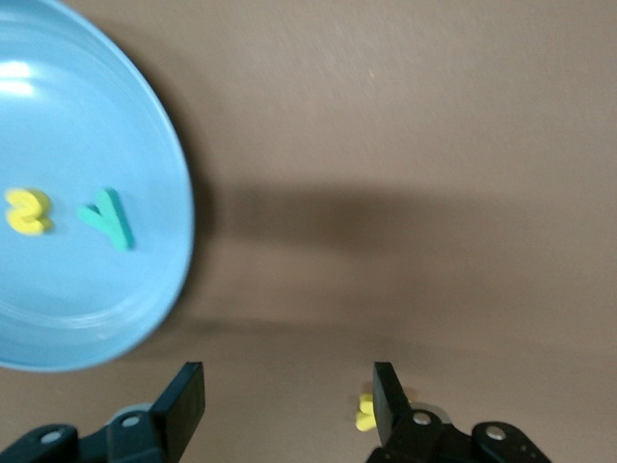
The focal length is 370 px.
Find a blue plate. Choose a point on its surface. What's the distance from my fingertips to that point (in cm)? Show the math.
Where the fingertips would meet: at (288, 377), depth ≈ 16.4 cm
Blue plate: at (145, 318), depth ≈ 20.3 cm
Forward = object depth - fingertip depth = 20.3 - 16.4 = 3.9 cm
Right of the fingertips ≈ -8.0 cm
Down from the fingertips ≈ -1.7 cm
Distance = √(forward² + right² + down²) = √(3.9² + (-8.0)² + (-1.7)²) = 9.1 cm
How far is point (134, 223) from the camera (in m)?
0.204
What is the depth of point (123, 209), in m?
0.203
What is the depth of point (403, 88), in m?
0.181
